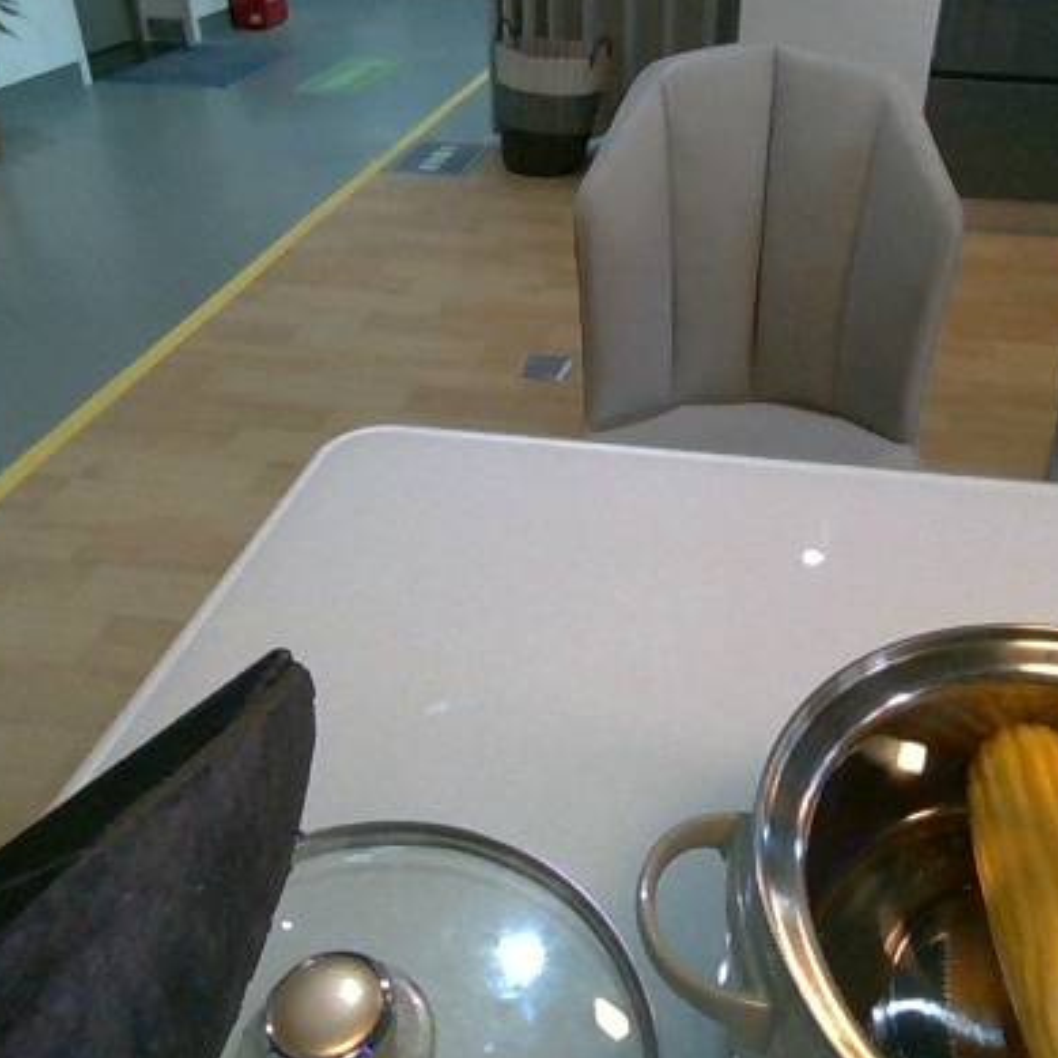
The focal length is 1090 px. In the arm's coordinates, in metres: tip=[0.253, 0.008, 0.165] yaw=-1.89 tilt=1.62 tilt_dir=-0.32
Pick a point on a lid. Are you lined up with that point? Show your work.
Lid: pixel (401, 999)
Going straight down, the gripper lands: below the image
Offset right in the image ≈ -0.096 m
Offset up in the image ≈ 0.191 m
Image right, in the arm's axes = (cos(yaw), sin(yaw)) = (cos(-1.89), sin(-1.89)) = (-0.314, -0.949)
Image up, in the arm's axes = (-sin(yaw), cos(yaw)) = (0.949, -0.314)
Move = offset right × image right + offset up × image up = -0.096 × (-0.314, -0.949) + 0.191 × (0.949, -0.314) = (0.211, 0.031) m
Target = tip + move = (0.253, 0.008) + (0.211, 0.031) = (0.464, 0.039) m
Length of the move = √(0.211² + 0.031²) = 0.213 m
Lined up (within 0.02 m)? 0.213 ≥ 0.02, so no
